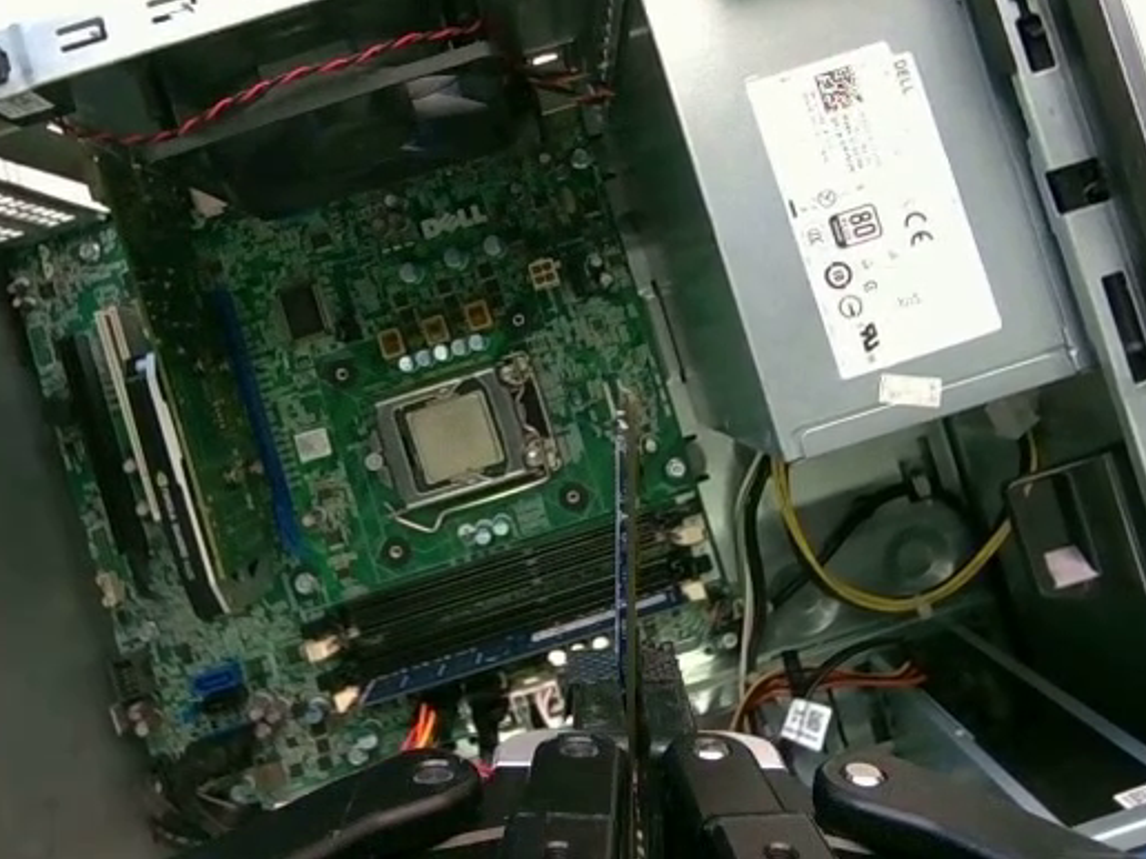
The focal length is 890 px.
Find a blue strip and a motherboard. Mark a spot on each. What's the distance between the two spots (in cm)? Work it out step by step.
Blue strip: at (280, 498), depth ~ 34.5 cm
Motherboard: at (336, 411), depth ~ 35.6 cm
Gap in the image plane ~ 3.8 cm
Depth gap = 35.6 - 34.5 = 1.1 cm
Total distance = sqrt(gap in the image plane**2 + depth gap**2) = sqrt(3.8**2 + 1.1**2) = 4.0 cm
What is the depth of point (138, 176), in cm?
31.2
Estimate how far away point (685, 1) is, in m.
0.220
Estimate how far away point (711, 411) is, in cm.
31.9
